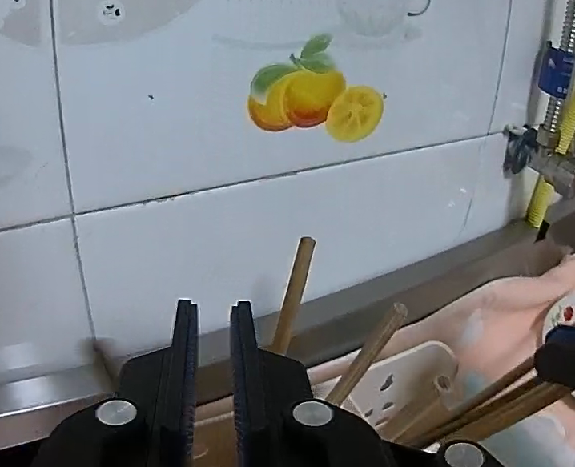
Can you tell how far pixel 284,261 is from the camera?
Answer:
Approximately 0.335 metres
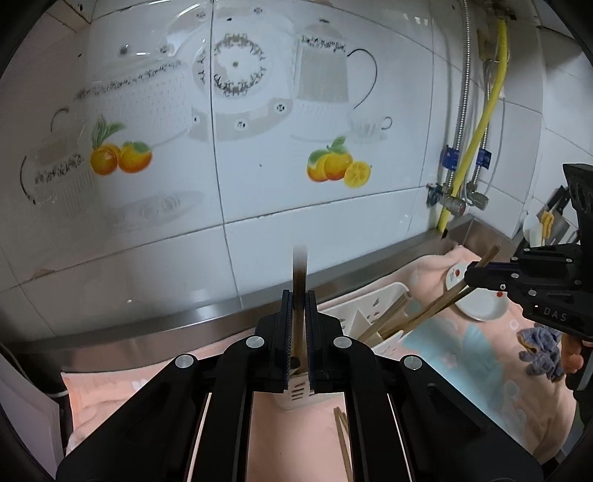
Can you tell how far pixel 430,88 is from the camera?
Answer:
Approximately 0.260 metres
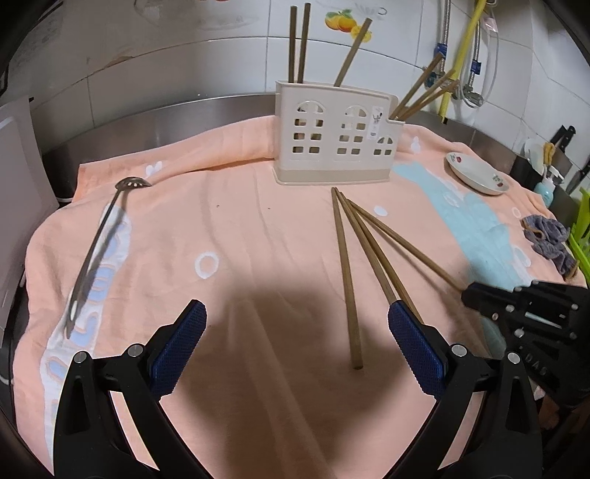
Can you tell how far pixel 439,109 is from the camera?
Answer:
Approximately 0.439 metres
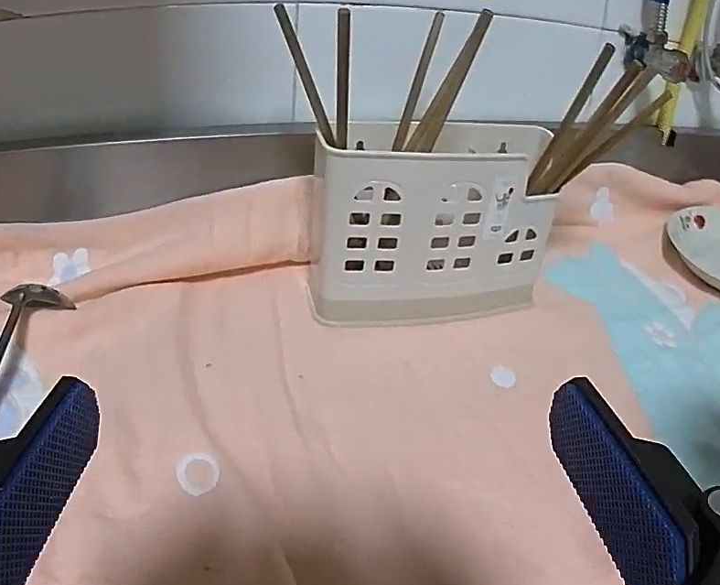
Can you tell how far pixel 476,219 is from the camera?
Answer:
Approximately 0.405 metres
